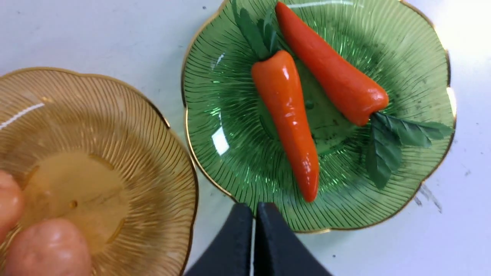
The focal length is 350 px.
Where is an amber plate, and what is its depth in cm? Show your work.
Position in the image: (94, 155)
Edge pixels: (8, 171), (195, 171)
Size in pixels = 195 − 8 = 187 px
True size ≈ 17.5 cm
Distance = focal length × true size / size in pixels = 350 × 17.5 / 187 = 32.8 cm
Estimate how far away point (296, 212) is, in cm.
31.8
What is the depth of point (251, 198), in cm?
31.9
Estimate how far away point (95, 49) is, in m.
0.355
